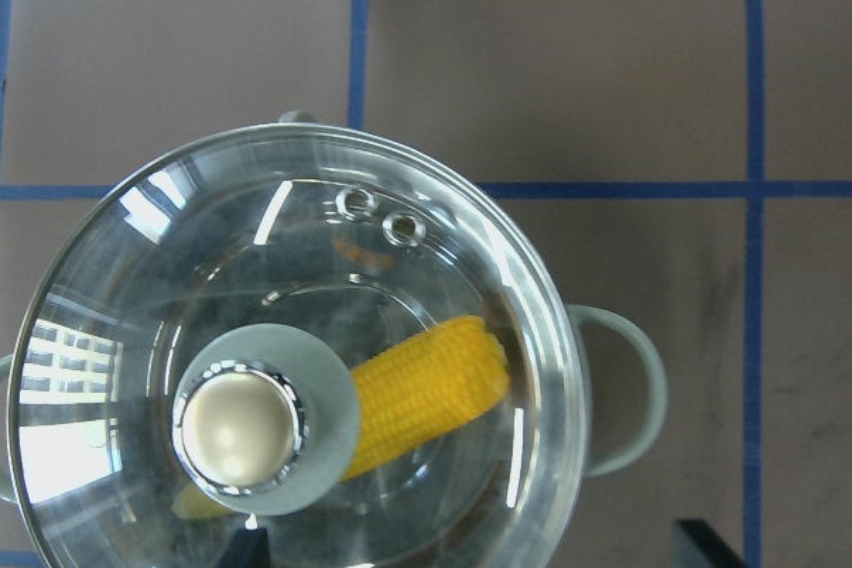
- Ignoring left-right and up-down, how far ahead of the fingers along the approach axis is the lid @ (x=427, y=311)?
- 21 centimetres
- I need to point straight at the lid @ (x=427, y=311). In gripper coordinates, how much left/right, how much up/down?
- left: 1 centimetre / up: 3 centimetres
